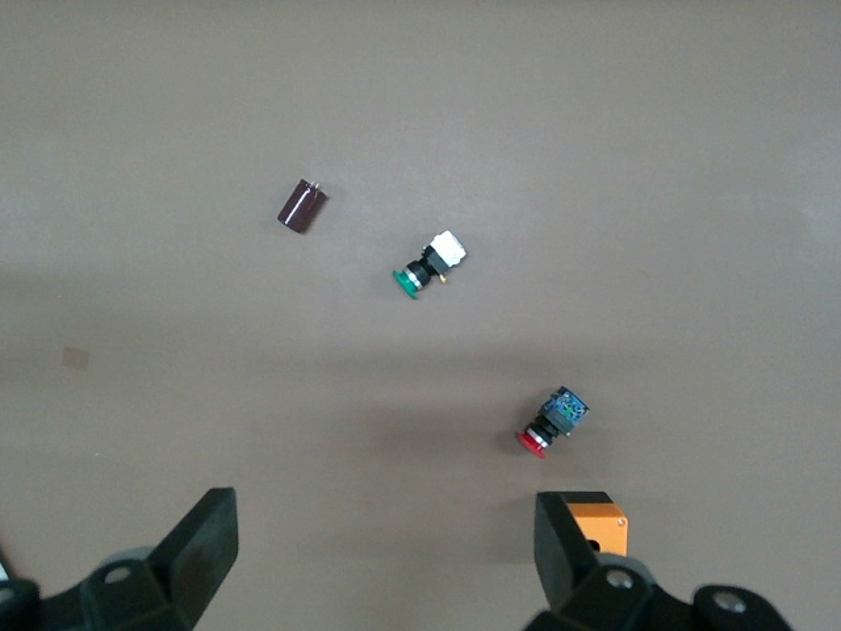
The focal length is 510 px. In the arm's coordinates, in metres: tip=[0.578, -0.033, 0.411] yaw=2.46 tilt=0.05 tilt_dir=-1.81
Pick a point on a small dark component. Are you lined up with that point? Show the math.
Small dark component: pixel (305, 203)
Spot straight below the gripper: (419, 345)
Error right in the image ≈ -0.118 m
Error up in the image ≈ 0.155 m
Image right, in the arm's axes = (cos(yaw), sin(yaw)) = (cos(2.46), sin(2.46)) = (-0.777, 0.630)
Image up, in the arm's axes = (-sin(yaw), cos(yaw)) = (-0.630, -0.777)
Move = error right · image right + error up · image up = -0.118 · (-0.777, 0.630) + 0.155 · (-0.630, -0.777) = (-0.006, -0.195) m
Target = tip + move = (0.578, -0.033) + (-0.006, -0.195) = (0.572, -0.228) m
Distance to move = √((-0.006)² + (-0.195)²) = 0.195 m
Lined up (within 0.02 m)? 0.195 ≥ 0.02, so no
